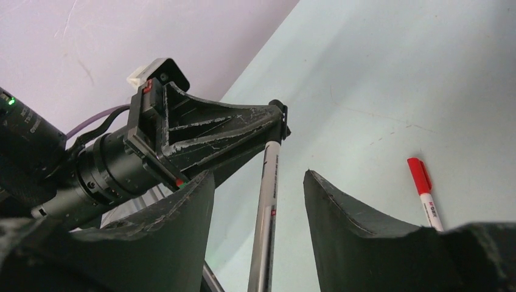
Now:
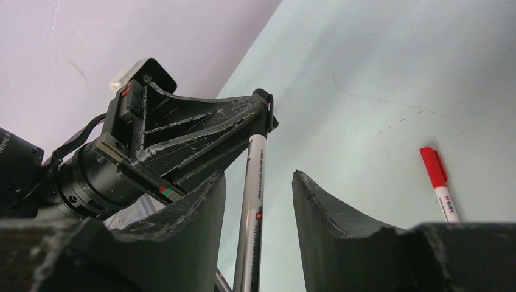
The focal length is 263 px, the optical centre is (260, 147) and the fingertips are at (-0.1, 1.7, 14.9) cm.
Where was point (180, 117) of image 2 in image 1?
[199, 117]
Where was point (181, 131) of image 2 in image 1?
[202, 131]
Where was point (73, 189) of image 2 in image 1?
[93, 175]
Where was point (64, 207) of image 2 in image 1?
[81, 191]
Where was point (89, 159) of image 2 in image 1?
[111, 148]
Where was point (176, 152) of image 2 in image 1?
[198, 150]
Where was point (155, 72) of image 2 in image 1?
[172, 71]
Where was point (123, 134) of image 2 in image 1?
[145, 128]
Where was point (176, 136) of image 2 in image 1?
[198, 135]
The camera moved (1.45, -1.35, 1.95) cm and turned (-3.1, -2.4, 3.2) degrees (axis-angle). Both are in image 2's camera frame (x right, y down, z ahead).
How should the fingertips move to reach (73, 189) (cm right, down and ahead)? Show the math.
Match in image 1: (93, 175)
Lens distortion: small
Corrected for the turn = (93, 175) rotated by (3.1, 2.4, -3.2) degrees = (110, 169)
Disparity in x = 110 − 73 = 37 px
Pixels from centre = 110 − 260 = -150 px
Depth = (focal length × move right − pixels from centre × move ahead) ÷ disparity = (263 × 1.45 − (-150) × 1.95) ÷ 37 = (381.35 − (-292.5)) ÷ 37 = 673.85 ÷ 37 = 18.2 cm
Right of the camera ≈ -13.1 cm
Down from the camera ≈ 3.0 cm
Offset = (right, down, depth) − fingertips = (-13.1, 3.0, 18.2) − (-0.1, 1.7, 14.9) = (-13.0, 1.3, 3.3) cm
Is that point where the fingertips would close? no
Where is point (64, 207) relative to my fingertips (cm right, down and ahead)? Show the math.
Match in image 1: (81, 191)
Lens distortion: small
Corrected for the turn = (81, 191) rotated by (3.1, 2.4, -3.2) degrees = (100, 185)
Disparity in x = 100 − 64 = 36 px
Pixels from centre = 100 − 260 = -160 px
Depth = (focal length × move right − pixels from centre × move ahead) ÷ disparity = (263 × 1.45 − (-160) × 1.95) ÷ 36 = (381.35 − (-312)) ÷ 36 = 693.35 ÷ 36 = 19.3 cm
Right of the camera ≈ -14.6 cm
Down from the camera ≈ 4.5 cm
Offset = (right, down, depth) − fingertips = (-14.6, 4.5, 19.3) − (-0.1, 1.7, 14.9) = (-14.5, 2.8, 4.4) cm
Is that point where the fingertips would close? no
